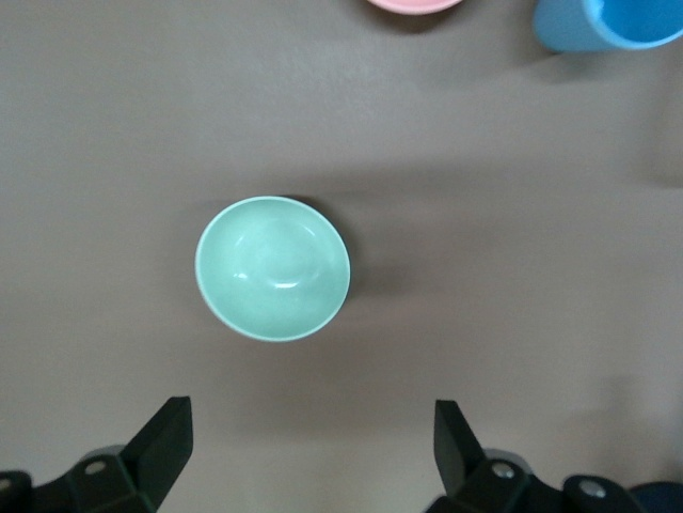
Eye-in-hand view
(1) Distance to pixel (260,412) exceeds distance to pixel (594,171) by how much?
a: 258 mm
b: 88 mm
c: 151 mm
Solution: b
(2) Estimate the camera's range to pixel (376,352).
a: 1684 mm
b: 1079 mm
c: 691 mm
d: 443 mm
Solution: d
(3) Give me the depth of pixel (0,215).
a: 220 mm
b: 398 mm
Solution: b
